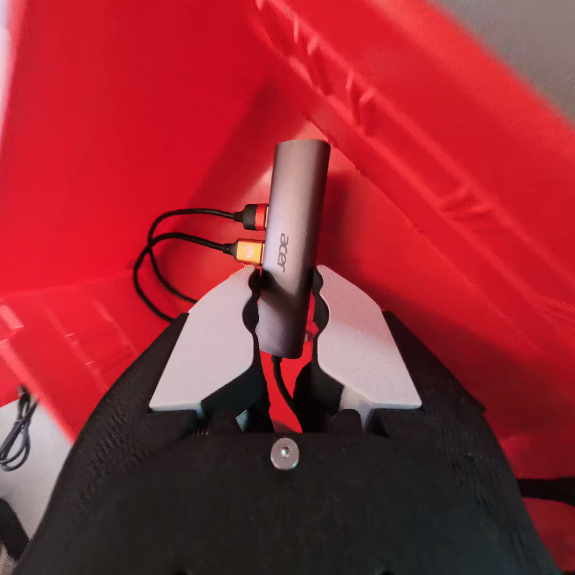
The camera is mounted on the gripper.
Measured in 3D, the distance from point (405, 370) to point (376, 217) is 4 inches.
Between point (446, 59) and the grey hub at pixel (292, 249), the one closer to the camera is point (446, 59).
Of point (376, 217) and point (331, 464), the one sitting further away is point (376, 217).
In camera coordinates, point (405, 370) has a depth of 3 inches.
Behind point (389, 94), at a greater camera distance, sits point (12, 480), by 19 inches.
